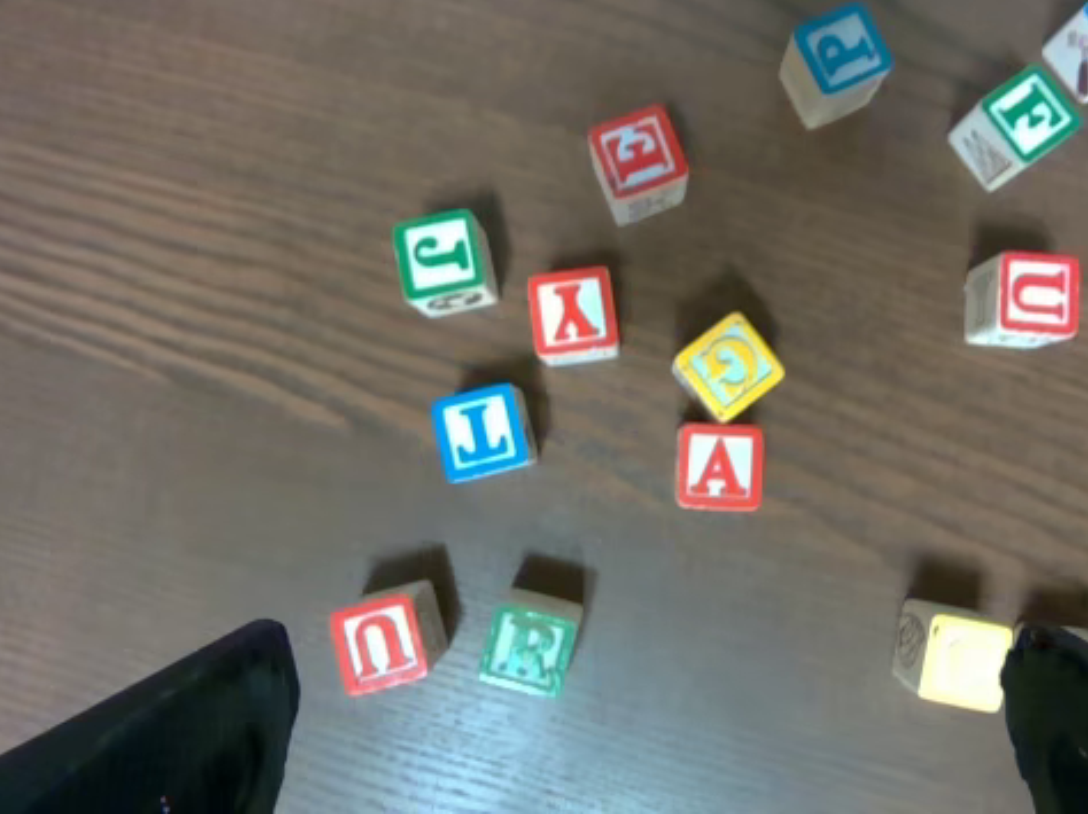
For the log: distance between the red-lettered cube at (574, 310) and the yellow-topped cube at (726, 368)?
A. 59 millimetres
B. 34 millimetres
A.
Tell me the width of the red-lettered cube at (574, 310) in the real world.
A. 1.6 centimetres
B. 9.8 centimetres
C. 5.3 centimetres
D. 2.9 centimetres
D.
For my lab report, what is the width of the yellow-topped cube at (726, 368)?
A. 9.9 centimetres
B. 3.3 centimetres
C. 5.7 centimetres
B.
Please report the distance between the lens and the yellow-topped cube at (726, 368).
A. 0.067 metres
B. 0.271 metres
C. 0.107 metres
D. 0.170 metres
B.
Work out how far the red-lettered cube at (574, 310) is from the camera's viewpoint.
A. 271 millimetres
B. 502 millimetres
A.
